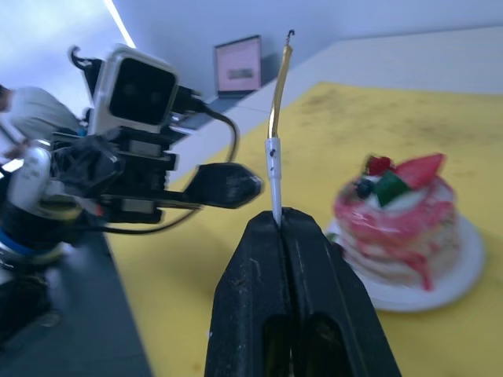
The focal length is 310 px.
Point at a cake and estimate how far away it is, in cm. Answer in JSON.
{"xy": [397, 215], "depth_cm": 20.5}
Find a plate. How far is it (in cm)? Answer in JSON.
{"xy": [388, 298], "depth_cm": 22.4}
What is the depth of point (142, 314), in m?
0.318
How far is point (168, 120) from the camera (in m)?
0.237
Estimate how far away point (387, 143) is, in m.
0.391
